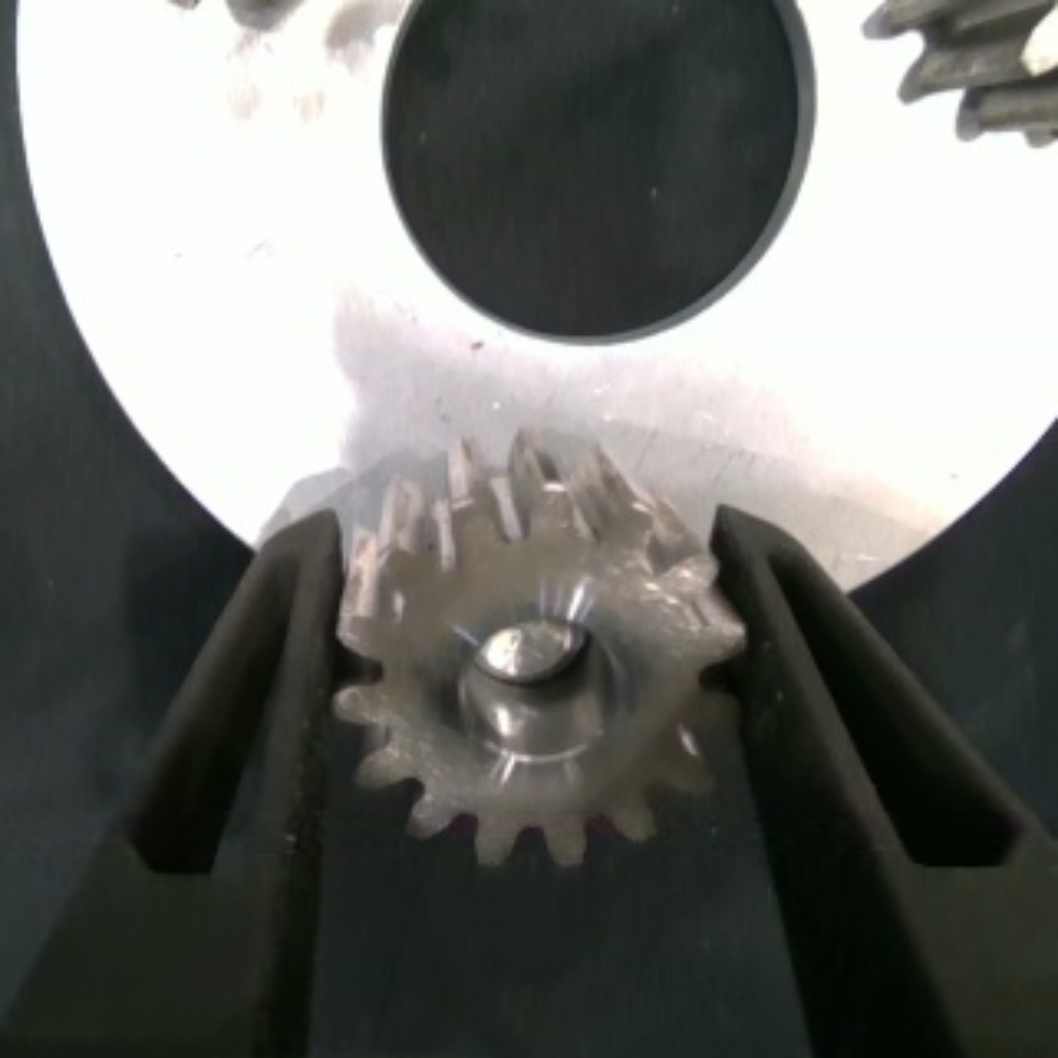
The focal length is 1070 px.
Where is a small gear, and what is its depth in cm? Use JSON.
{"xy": [535, 611], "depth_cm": 10.3}
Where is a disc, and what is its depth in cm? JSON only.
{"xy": [838, 407], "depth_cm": 13.4}
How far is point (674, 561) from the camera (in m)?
0.104
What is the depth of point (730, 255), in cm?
13.4
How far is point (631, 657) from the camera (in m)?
0.104
